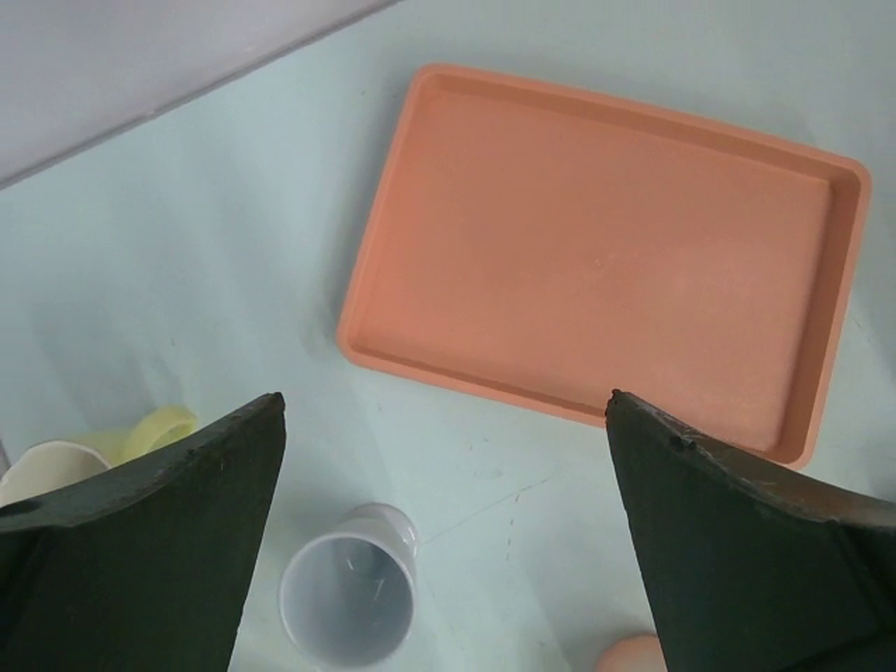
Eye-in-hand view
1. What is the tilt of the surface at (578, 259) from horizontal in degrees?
1
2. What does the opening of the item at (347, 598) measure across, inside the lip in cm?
7.5
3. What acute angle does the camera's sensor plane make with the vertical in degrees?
87
